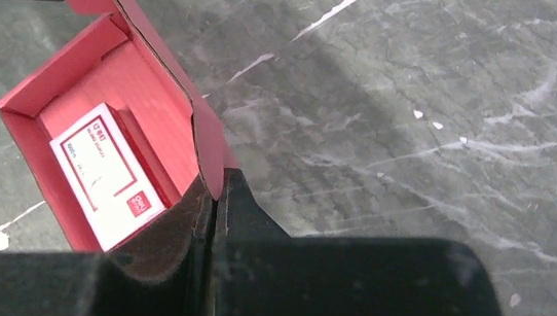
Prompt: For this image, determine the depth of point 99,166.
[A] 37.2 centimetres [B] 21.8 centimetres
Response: B

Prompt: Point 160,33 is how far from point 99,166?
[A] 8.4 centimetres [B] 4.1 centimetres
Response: A

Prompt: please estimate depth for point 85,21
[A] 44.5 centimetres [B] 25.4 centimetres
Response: B

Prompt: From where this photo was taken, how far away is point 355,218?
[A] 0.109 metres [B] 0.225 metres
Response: B

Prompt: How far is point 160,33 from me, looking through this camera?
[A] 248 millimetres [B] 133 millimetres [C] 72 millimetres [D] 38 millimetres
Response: A

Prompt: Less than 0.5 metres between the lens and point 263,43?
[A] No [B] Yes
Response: B

